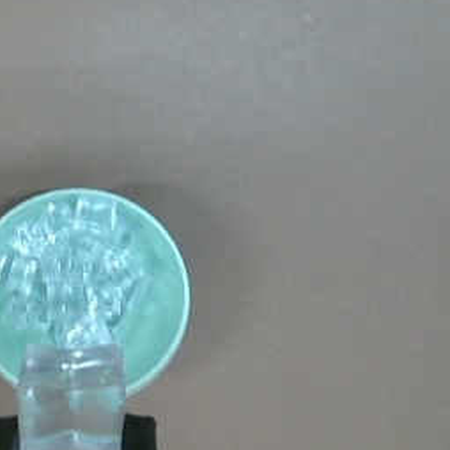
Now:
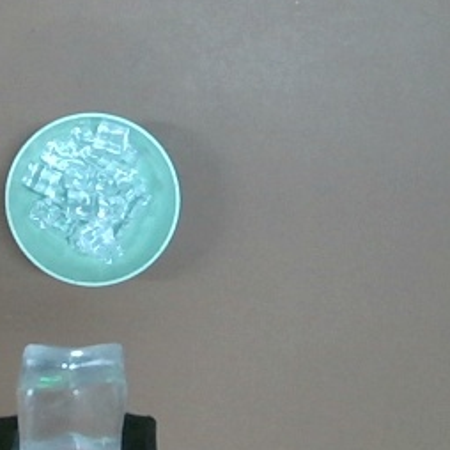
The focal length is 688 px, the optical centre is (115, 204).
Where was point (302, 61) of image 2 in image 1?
[321, 91]
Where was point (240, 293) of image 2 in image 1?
[271, 380]
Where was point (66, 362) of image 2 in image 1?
moved
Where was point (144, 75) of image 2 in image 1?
[127, 128]
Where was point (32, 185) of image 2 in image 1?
[2, 280]
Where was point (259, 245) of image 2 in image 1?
[289, 320]
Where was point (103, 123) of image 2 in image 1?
[83, 198]
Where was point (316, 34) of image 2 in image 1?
[336, 57]
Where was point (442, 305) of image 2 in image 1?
out of view
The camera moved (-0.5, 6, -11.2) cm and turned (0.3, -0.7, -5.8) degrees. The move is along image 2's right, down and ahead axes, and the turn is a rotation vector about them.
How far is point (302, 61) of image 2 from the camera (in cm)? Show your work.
In image 1: (321, 91)
Lens distortion: small
With the camera's turn undone = (321, 91) rotated by (-0.3, 0.7, 5.8) degrees = (340, 116)
Shift in y = 116 - 61 = 55 px
Pixels from centre = 116 - 204 = -88 px
Depth = (focal length * move down - pixels from centre * move ahead) / shift = (688 * 6 - (-88) * (-11.2)) / 55 = (4128 - 985.6) / 55 = 3142.4 / 55 = 57.1 cm
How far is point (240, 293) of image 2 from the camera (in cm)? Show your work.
In image 1: (271, 380)
Lens distortion: small
With the camera's turn undone = (271, 380) rotated by (-0.3, 0.7, 5.8) degrees = (261, 400)
Shift in y = 400 - 293 = 107 px
Pixels from centre = 400 - 204 = 196 px
Depth = (focal length * move down - pixels from centre * move ahead) / shift = (688 * 6 - 196 * (-11.2)) / 107 = (4128 - (-2195.2)) / 107 = 6323.2 / 107 = 59.1 cm
